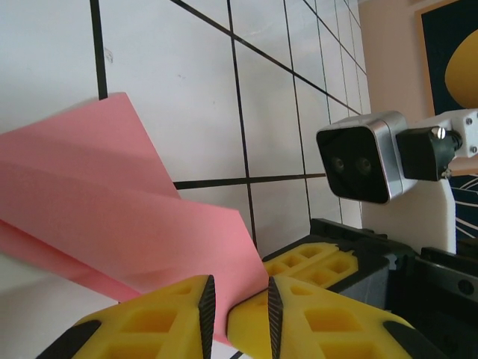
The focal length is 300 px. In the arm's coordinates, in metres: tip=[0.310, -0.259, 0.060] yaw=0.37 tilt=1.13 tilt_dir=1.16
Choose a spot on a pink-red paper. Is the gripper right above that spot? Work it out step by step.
Pink-red paper: at (93, 212)
Spot straight below the gripper: (162, 282)
Error right in the image ≈ -0.026 m
Error up in the image ≈ 0.025 m
Image right, in the arm's axes = (cos(yaw), sin(yaw)) = (cos(0.37), sin(0.37)) = (0.932, 0.362)
Image up, in the arm's axes = (-sin(yaw), cos(yaw)) = (-0.362, 0.932)
Move = error right × image right + error up × image up = -0.026 × (0.932, 0.362) + 0.025 × (-0.362, 0.932) = (-0.033, 0.014) m
Target = tip + move = (0.310, -0.259) + (-0.033, 0.014) = (0.277, -0.245) m
Length of the move = √((-0.033)² + 0.014²) = 0.036 m
Lined up (within 0.02 m)? 0.036 ≥ 0.02, so no
